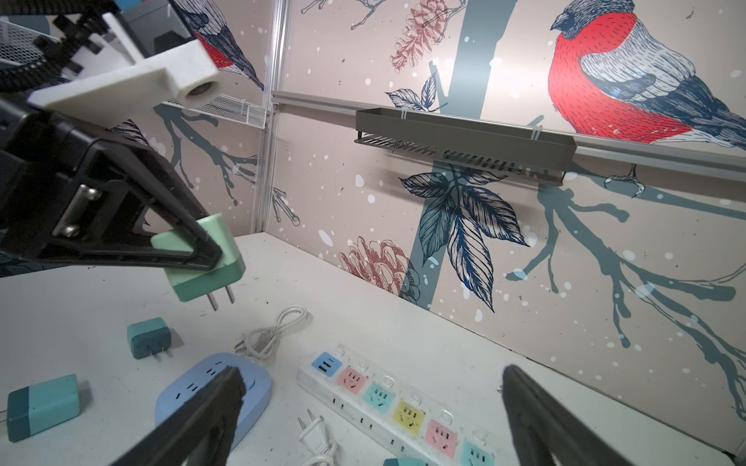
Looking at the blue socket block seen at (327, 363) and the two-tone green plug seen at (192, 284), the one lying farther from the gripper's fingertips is the blue socket block.
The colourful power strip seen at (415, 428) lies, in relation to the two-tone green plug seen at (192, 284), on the right side of it in the image.
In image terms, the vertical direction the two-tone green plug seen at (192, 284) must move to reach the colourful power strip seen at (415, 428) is down.
